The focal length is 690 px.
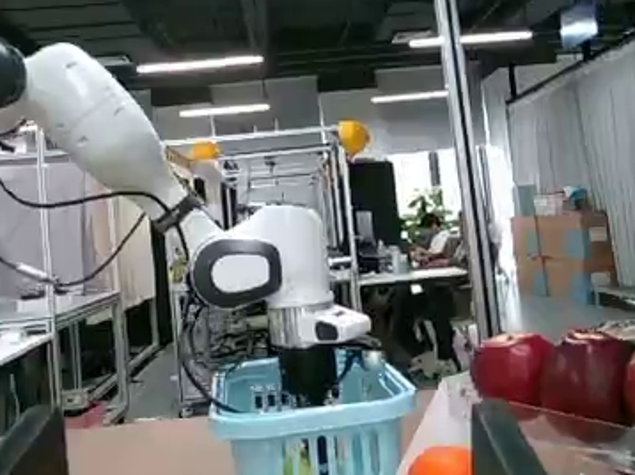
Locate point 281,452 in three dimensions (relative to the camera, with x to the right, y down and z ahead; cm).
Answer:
(-3.7, 21.9, 72.7)

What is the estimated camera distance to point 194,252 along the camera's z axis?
836 mm

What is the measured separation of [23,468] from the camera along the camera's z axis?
124 mm

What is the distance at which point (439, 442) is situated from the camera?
0.646m

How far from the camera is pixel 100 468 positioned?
1173mm

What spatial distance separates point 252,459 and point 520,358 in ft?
0.983

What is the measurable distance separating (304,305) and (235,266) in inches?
4.40

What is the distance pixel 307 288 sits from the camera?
0.897 metres

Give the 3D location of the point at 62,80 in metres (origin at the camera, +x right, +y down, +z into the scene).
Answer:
(-0.279, -0.172, 0.736)

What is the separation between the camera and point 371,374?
943 mm

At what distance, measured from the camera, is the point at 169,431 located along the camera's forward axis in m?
1.346

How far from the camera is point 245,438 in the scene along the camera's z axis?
0.717 metres

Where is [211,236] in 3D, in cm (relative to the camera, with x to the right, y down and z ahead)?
(-12.9, -0.2, 84.6)

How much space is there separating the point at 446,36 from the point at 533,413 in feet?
3.324

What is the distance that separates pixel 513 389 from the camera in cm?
59.5
